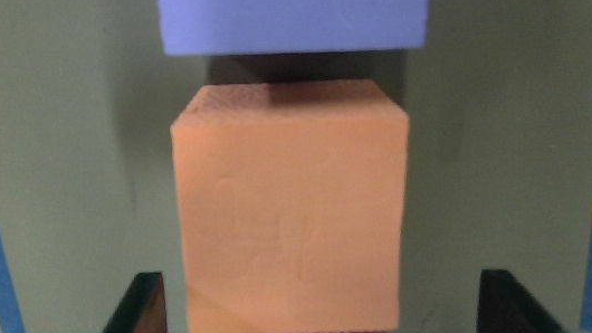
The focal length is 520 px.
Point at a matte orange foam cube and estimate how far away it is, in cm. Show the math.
Position in the image: (290, 171)
Edges: (180, 212), (402, 203)
Size in pixels = √((402 − 180)² + (212 − 203)²) = 222 px
True size ≈ 5.5 cm
Distance = focal length × true size ÷ size in pixels = 520 × 5.5 ÷ 222 = 12.9 cm
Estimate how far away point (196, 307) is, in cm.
13.7
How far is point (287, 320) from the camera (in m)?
0.14
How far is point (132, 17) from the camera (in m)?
0.18
